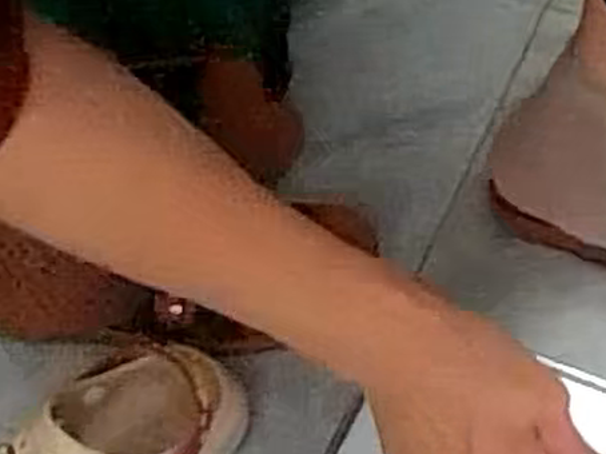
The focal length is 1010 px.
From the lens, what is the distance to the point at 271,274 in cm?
39.7

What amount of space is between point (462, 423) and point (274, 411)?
6.58 inches

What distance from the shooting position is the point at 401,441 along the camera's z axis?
0.406 metres

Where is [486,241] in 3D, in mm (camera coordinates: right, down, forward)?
(107, 8, 590)

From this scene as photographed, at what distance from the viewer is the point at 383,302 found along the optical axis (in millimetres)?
400

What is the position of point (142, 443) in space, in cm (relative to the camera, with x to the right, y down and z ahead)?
(-8.7, 11.8, 54.8)

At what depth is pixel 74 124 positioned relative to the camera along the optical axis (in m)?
0.361

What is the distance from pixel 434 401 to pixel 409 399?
0.011 metres

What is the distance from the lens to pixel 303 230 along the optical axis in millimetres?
398

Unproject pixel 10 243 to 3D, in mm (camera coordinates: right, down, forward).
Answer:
(-159, 10, 568)

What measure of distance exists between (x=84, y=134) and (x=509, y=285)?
0.966ft

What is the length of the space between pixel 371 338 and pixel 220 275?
6.4 cm

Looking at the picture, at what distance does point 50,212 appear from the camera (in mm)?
361

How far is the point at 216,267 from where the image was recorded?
39.2 cm

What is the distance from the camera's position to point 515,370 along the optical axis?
39.7 centimetres

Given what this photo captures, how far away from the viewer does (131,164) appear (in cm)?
37.4

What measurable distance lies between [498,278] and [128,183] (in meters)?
0.273

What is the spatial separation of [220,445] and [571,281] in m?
0.215
